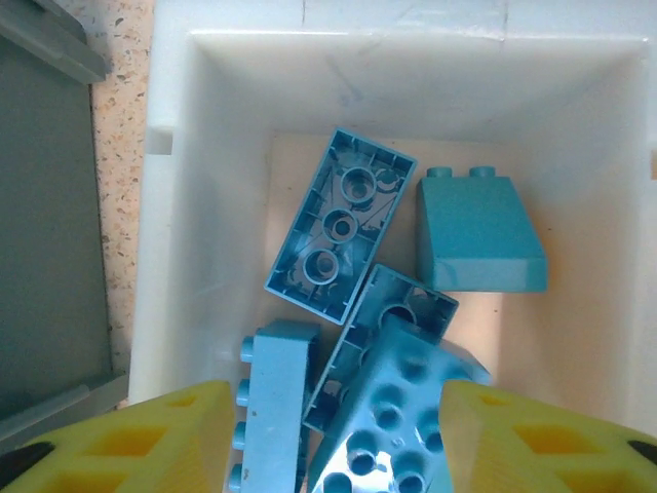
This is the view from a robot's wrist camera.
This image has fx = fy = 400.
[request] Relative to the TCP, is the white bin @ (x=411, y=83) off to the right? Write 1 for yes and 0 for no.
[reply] 1
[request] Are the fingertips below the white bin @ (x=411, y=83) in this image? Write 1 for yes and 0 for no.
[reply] 1
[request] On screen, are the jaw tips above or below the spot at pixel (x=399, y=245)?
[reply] below
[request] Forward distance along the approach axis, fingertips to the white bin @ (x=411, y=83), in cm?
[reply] ~5.0cm
